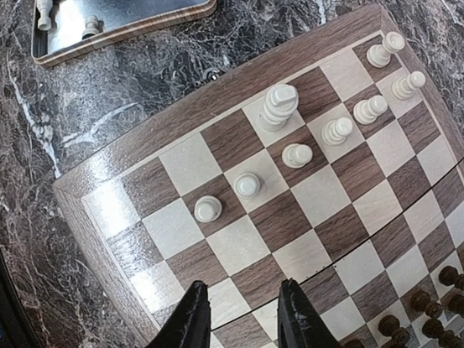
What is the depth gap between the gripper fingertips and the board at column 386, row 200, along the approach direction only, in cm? 8.3 cm
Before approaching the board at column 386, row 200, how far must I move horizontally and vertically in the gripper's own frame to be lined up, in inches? Right by 3.8 in, down by 0.9 in
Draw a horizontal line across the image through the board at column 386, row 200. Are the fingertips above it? No
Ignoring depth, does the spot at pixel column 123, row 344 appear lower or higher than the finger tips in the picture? Lower
